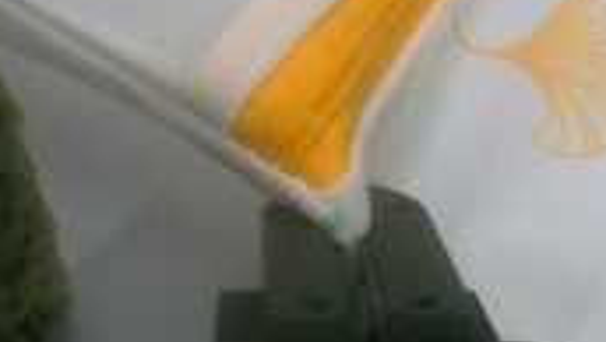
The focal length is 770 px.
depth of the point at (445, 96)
6.4 in
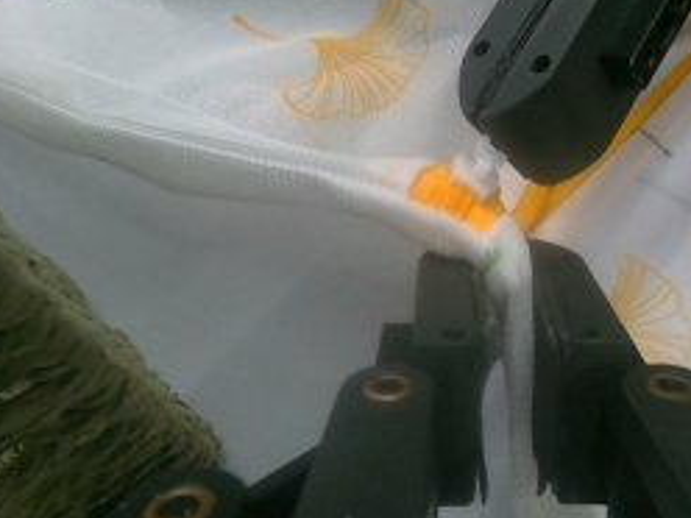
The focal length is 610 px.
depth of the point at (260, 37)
7.9 in
